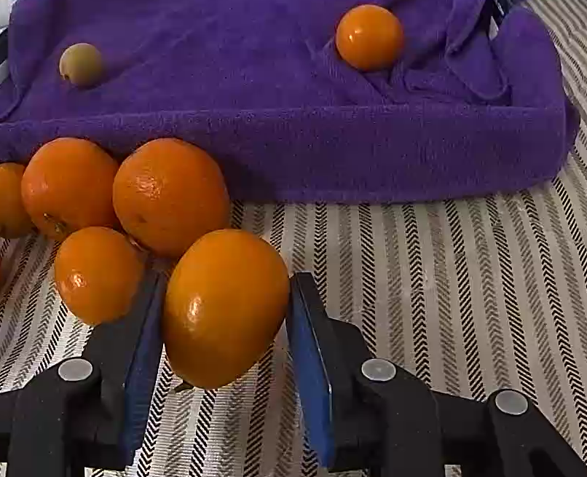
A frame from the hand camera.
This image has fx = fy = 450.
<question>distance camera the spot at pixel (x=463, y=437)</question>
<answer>Looks like 7.2 cm.</answer>
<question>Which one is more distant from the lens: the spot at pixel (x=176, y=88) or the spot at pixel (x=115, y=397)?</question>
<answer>The spot at pixel (x=176, y=88) is further away.</answer>
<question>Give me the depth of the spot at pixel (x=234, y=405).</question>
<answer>Depth: 12.7 cm.</answer>
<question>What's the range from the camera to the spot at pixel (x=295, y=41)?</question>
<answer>22.2 cm, roughly.</answer>
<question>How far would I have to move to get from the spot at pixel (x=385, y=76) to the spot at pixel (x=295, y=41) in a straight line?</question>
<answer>6.1 cm</answer>
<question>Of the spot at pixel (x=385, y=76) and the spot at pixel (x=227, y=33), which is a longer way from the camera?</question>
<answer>My answer is the spot at pixel (x=227, y=33).</answer>
